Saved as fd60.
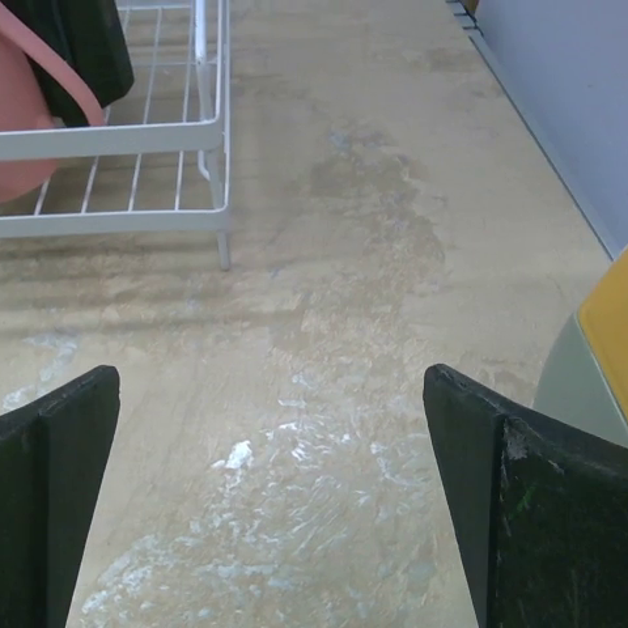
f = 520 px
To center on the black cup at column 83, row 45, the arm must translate left.
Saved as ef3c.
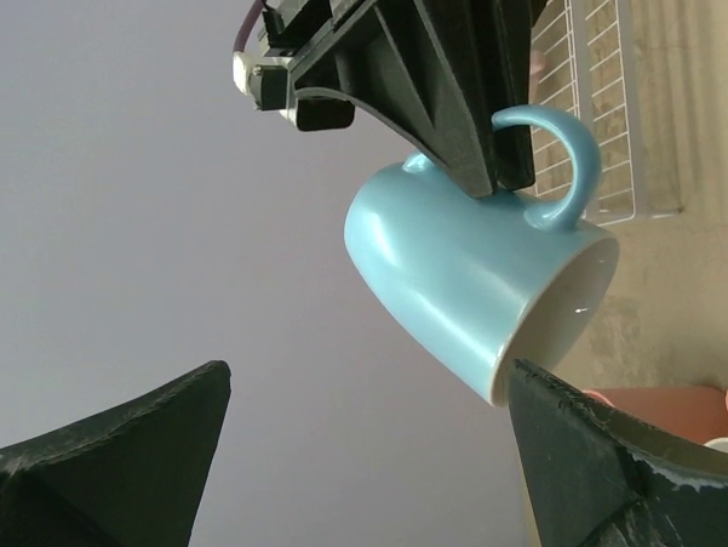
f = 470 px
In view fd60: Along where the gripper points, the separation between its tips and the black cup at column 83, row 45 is 0.238 meters.
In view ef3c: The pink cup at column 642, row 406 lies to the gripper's right.
